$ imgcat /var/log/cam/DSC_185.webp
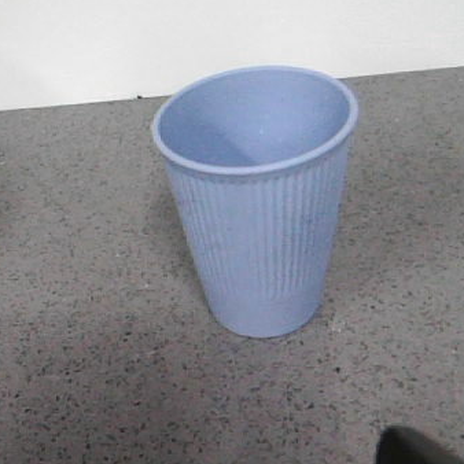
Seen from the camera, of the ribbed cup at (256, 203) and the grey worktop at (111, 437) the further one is the grey worktop.
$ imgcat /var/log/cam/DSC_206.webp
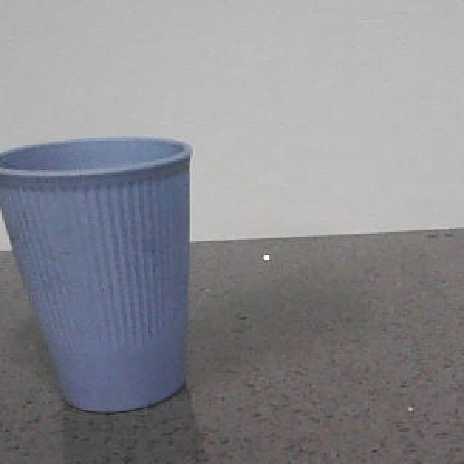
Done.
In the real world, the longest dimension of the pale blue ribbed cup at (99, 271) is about 4.8 inches.
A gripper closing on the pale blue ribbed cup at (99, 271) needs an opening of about 2.6 inches.
